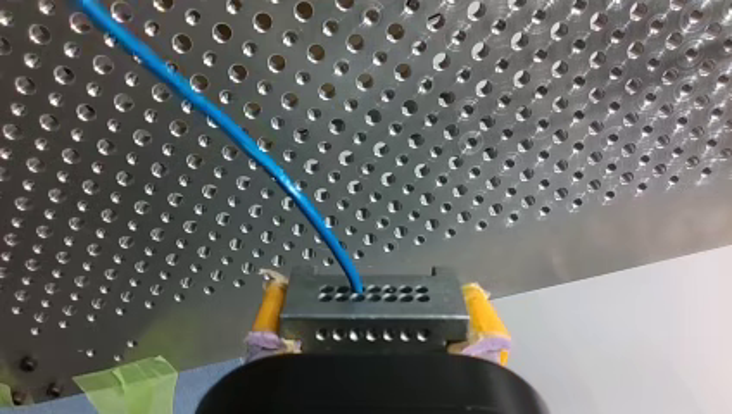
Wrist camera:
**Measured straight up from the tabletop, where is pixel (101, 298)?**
0 centimeters

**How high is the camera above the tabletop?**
26 centimeters

